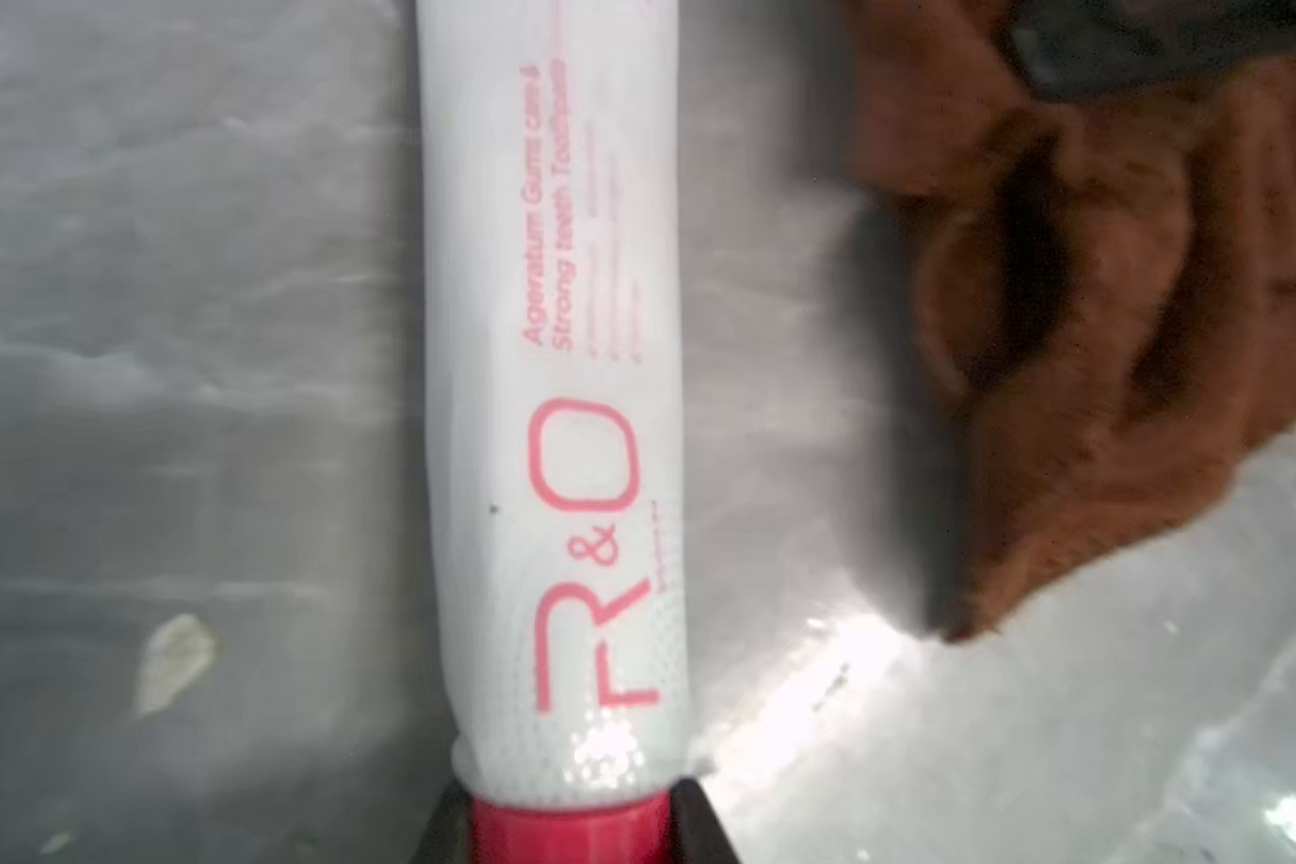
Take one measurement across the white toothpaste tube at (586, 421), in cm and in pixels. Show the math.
Physical size ~ 3.6 cm
Endpoints: (426, 427), (680, 419)
Size in pixels = sqrt((680 - 426)**2 + (427 - 419)**2) = 254 px
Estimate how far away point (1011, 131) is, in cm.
10.3
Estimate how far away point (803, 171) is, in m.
0.125
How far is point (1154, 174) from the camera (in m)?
0.109
